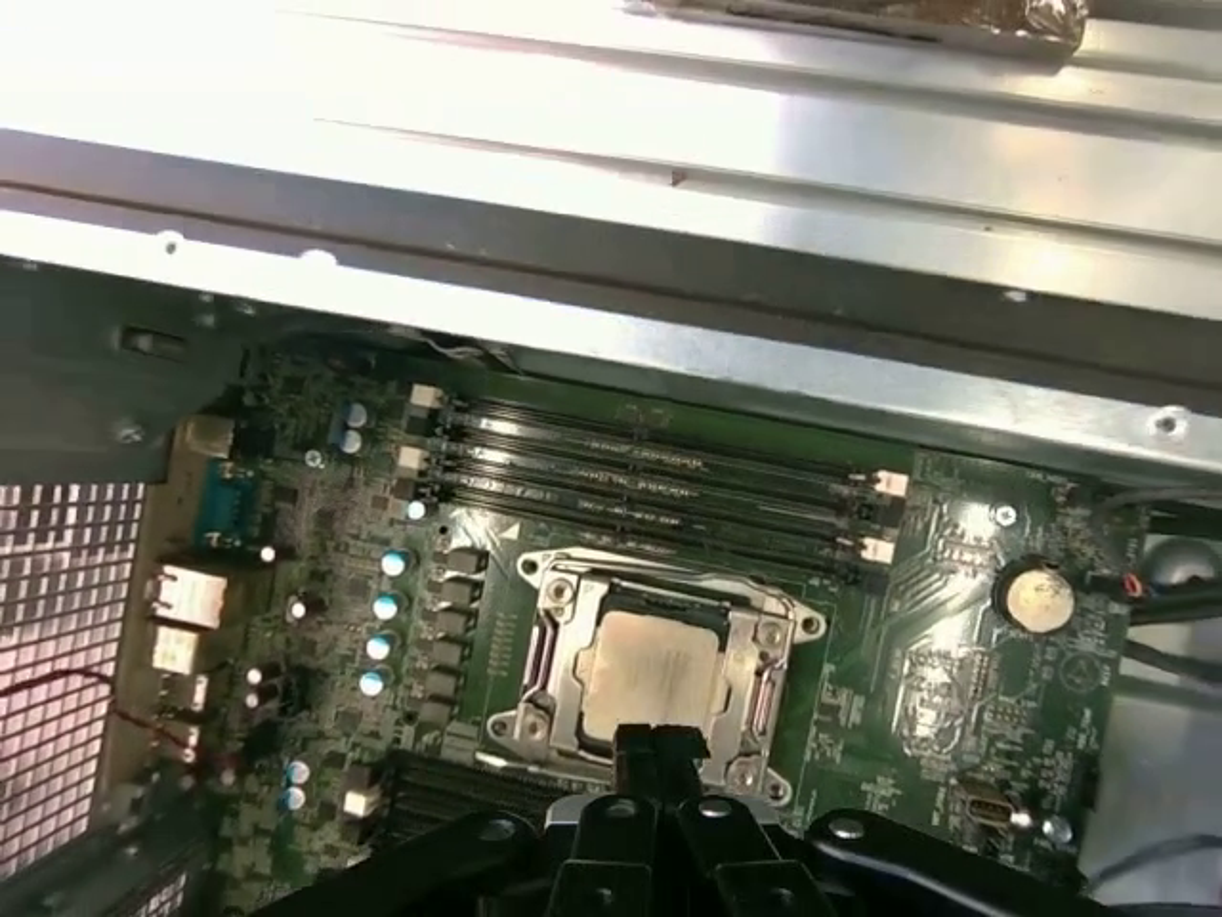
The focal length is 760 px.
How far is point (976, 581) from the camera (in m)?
0.243
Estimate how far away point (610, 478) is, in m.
0.255
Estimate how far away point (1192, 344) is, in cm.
9.4
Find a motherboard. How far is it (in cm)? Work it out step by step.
Pixel: (506, 564)
Opposite edges: (170, 633), (1107, 601)
Size in the image = sqrt((1107 - 170)^2 + (633 - 601)^2) = 938 px
True size: about 30.1 cm
Distance from the camera = focal length * true size / size in the image = 760 * 30.1 / 938 = 24.4 cm
